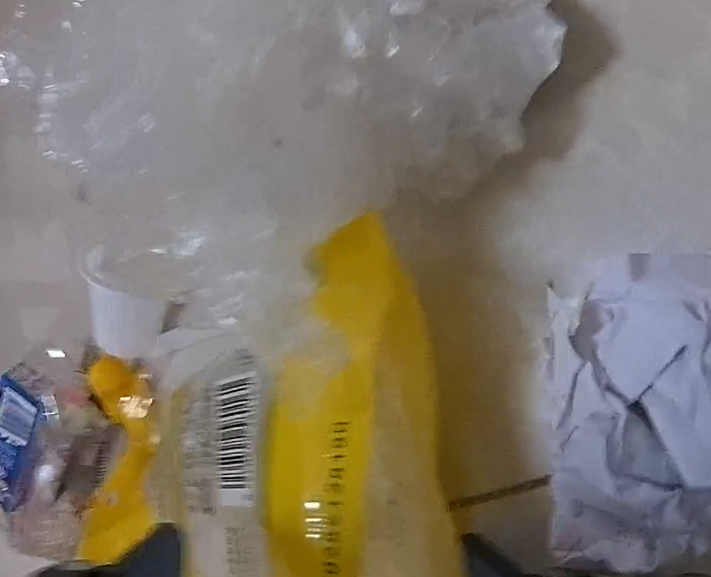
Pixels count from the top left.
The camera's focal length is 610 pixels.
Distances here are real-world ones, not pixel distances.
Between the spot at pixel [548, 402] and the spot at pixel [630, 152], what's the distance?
6.5 cm
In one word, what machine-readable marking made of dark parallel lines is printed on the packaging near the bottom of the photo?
Barcode
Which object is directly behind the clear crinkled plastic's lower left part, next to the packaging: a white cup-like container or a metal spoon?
A white cup-like container is next to the packaging, by the lower left part of the clear crinkled plastic.
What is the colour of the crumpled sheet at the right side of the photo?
White
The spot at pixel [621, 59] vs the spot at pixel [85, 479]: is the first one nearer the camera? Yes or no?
yes
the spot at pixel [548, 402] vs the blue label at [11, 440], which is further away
the blue label at [11, 440]
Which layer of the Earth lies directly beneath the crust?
The mantle
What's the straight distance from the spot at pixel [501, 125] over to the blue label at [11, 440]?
27.8 cm
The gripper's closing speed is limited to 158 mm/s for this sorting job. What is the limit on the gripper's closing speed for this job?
The gripper's closing speed is limited to 158 mm/s.
